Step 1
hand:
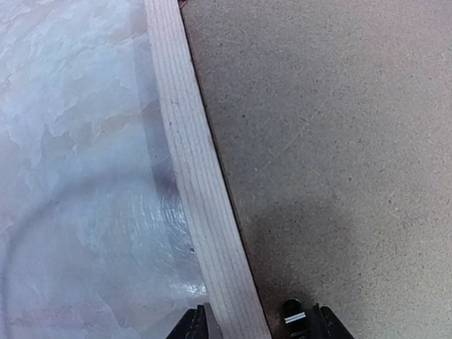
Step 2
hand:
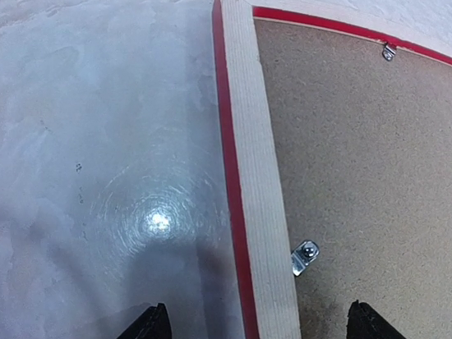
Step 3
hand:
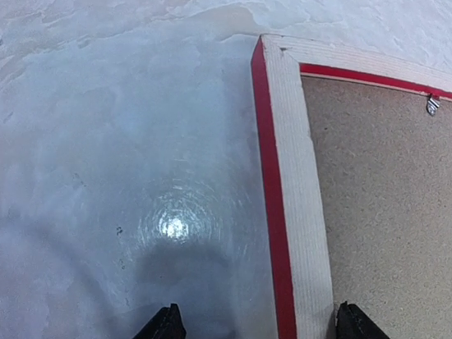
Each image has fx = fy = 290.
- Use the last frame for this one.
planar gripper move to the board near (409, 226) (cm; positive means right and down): [8, -1]
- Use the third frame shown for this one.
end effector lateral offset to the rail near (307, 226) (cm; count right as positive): 2
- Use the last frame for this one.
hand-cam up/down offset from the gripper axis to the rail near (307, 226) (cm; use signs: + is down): -3
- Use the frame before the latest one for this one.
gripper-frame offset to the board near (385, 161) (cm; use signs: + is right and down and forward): [7, -3, 7]
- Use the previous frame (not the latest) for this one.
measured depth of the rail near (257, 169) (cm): 11
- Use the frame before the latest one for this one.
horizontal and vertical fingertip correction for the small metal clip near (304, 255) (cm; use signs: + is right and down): [2, -1]
